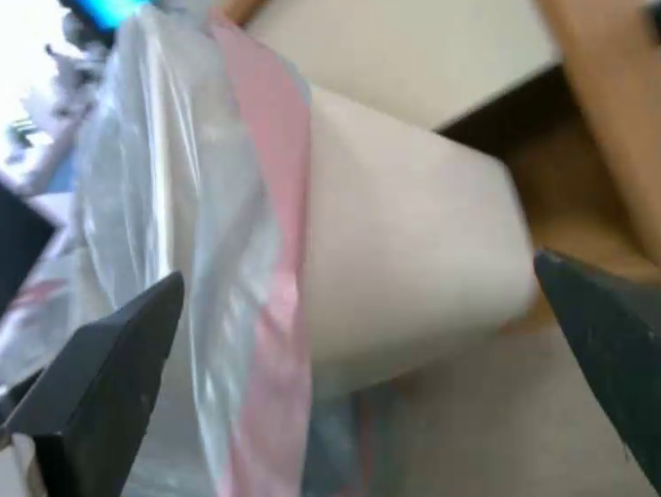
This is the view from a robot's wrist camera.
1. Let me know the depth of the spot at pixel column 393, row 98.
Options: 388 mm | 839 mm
388 mm
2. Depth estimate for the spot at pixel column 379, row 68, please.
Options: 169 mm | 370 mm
370 mm
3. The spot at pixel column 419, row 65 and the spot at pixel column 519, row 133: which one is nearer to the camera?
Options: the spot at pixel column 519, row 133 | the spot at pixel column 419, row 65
the spot at pixel column 419, row 65
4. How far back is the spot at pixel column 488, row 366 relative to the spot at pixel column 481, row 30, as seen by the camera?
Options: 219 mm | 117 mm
219 mm
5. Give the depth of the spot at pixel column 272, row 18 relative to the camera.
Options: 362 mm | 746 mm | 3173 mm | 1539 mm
362 mm
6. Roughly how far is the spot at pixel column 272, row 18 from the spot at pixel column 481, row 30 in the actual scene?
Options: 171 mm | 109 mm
171 mm
